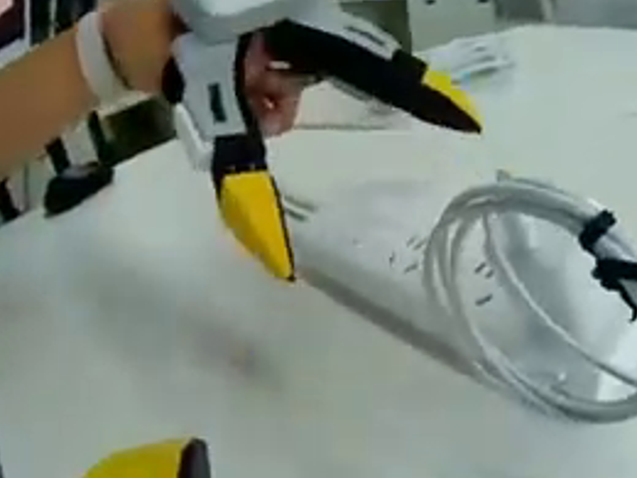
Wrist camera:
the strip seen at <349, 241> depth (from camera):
28.7cm.
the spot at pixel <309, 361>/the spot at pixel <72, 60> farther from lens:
The spot at pixel <72, 60>.
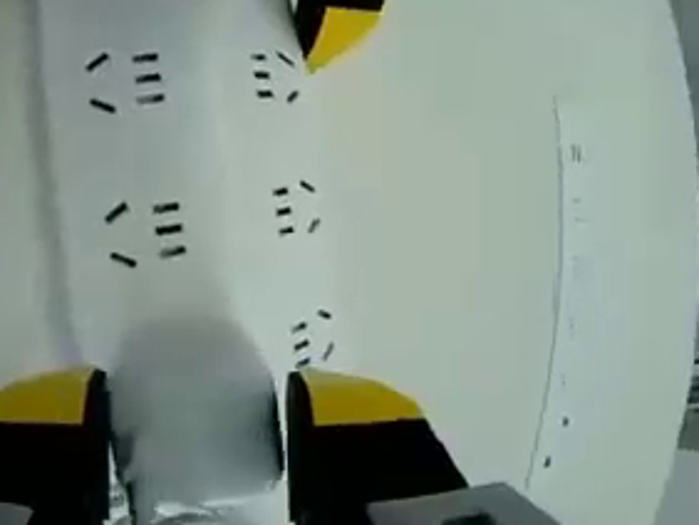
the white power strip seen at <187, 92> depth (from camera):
14.0cm.
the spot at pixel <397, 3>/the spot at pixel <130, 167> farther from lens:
The spot at pixel <397, 3>.
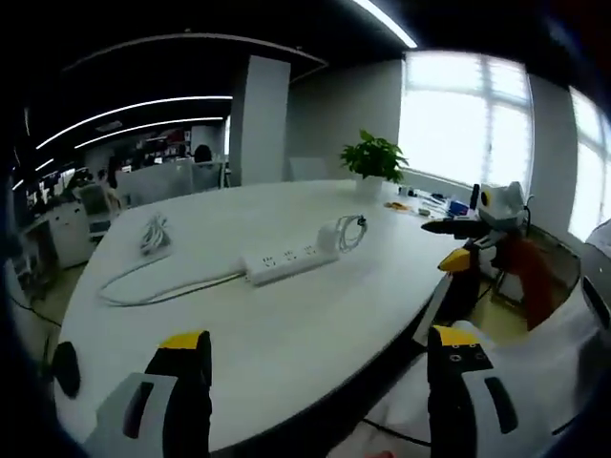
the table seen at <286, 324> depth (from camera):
26.3cm.
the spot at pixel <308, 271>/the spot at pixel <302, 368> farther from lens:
The spot at pixel <308, 271>.
